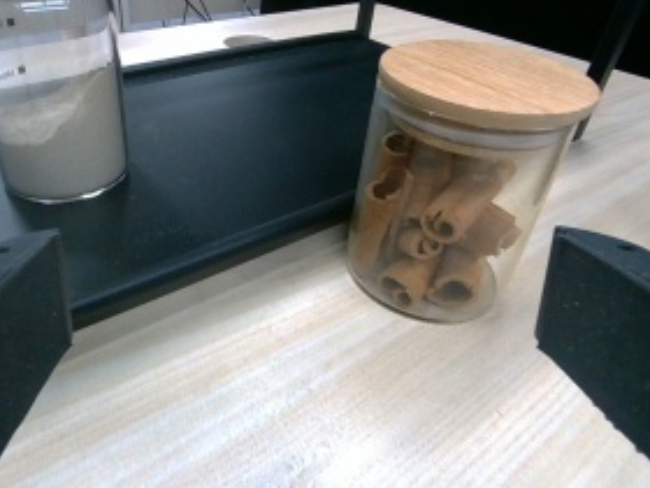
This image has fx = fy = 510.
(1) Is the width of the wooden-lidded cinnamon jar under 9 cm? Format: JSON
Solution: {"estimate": true}
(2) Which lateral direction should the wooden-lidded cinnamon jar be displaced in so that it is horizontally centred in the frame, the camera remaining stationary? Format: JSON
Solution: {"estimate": "left"}
